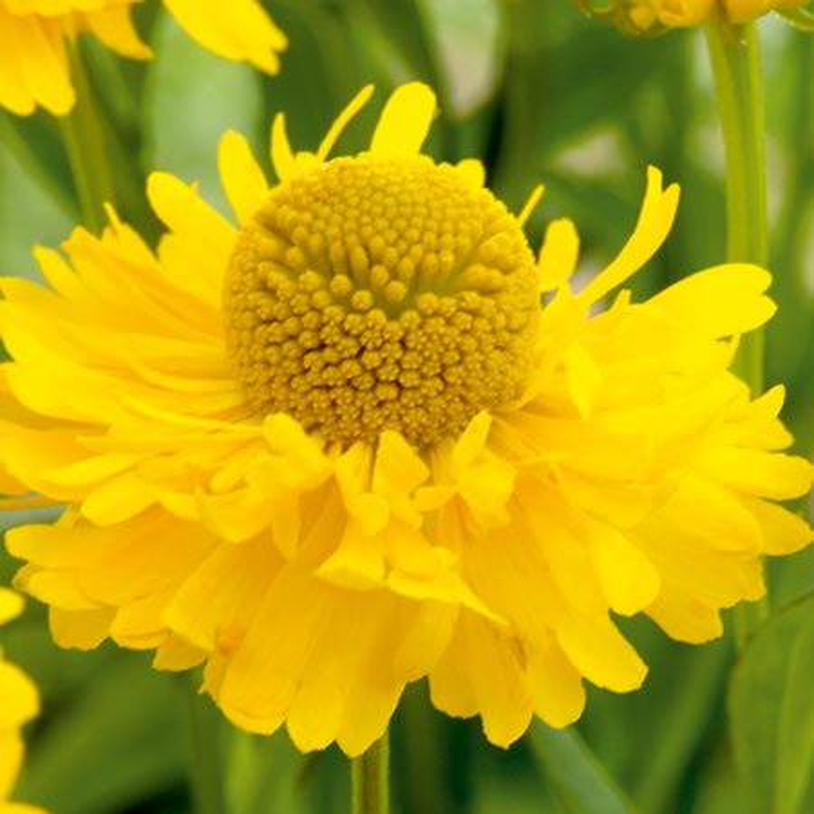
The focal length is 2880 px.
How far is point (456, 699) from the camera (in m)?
0.199
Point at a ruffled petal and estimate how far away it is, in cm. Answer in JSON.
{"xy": [404, 122], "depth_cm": 22.6}
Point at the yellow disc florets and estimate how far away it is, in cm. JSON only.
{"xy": [380, 299], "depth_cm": 20.5}
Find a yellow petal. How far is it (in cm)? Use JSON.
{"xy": [639, 239], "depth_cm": 21.0}
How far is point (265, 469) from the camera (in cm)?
19.3
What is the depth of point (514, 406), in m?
0.209
